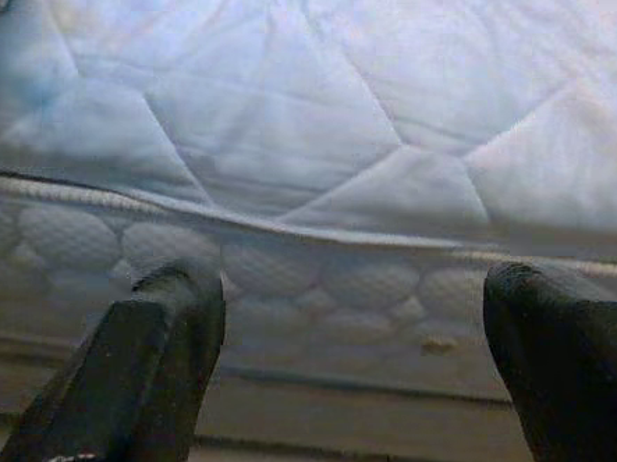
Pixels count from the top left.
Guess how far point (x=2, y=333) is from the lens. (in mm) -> Approximately 497 mm
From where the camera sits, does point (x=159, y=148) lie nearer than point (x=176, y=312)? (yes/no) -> No
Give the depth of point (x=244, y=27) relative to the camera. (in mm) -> Approximately 321 mm
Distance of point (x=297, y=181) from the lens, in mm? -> Approximately 325 mm
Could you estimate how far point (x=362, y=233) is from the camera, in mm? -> Approximately 343 mm
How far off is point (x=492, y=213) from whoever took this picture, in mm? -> Approximately 332 mm
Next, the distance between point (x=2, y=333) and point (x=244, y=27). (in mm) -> Approximately 360 mm
